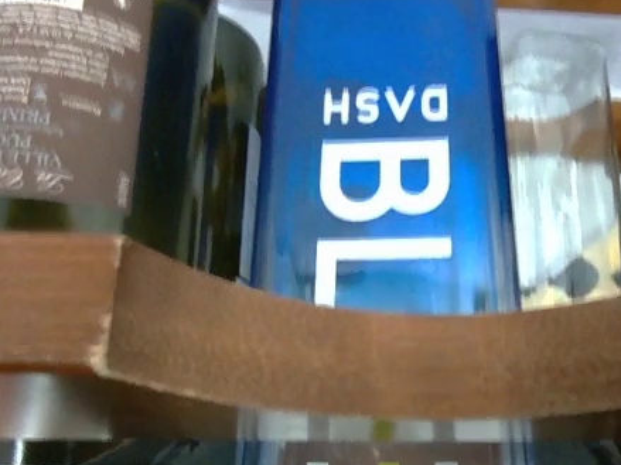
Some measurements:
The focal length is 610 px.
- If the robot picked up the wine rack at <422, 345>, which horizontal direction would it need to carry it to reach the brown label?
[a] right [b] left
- [b] left
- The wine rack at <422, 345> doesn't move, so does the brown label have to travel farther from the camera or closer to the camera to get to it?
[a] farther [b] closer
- [b] closer
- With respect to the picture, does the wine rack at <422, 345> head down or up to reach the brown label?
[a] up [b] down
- [a] up
